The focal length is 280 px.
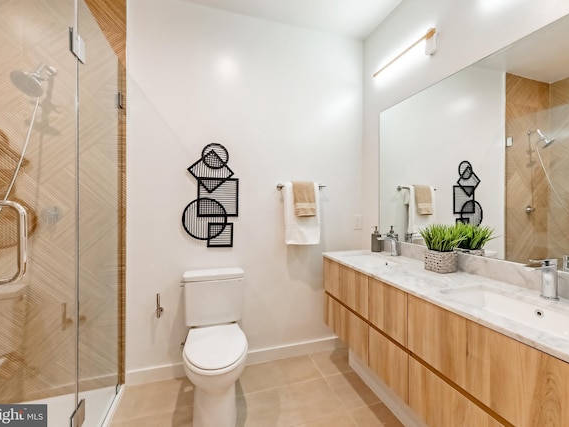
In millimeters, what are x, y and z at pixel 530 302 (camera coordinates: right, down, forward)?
(985, 355, 1076)

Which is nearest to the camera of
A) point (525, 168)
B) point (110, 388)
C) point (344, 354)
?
point (525, 168)

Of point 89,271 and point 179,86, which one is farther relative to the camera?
point 179,86

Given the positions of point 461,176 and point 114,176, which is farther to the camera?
point 114,176

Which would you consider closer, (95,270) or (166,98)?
(95,270)

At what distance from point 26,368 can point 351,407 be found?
1779 millimetres

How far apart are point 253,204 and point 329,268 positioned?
30.5 inches

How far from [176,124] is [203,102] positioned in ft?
0.85

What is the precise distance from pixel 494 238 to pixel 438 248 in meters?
0.28

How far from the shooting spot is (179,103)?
209 centimetres

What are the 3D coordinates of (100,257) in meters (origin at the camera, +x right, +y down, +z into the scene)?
(-1.10, 0.26, 1.75)

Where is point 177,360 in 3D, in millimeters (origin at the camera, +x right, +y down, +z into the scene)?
(-778, 1077, 2105)

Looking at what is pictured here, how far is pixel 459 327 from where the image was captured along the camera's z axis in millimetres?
1015

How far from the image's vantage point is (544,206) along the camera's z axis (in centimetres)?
121

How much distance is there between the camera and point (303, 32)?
2.33 m

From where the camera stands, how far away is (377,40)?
2292 millimetres

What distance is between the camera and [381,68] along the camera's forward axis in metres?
2.19

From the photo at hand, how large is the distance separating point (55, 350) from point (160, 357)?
708 mm

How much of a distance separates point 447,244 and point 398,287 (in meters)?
0.47

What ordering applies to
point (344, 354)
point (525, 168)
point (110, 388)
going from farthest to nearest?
point (344, 354) > point (110, 388) > point (525, 168)

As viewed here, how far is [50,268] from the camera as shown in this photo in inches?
59.4

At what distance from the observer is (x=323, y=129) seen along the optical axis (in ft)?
7.89

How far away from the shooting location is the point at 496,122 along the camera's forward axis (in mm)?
1421
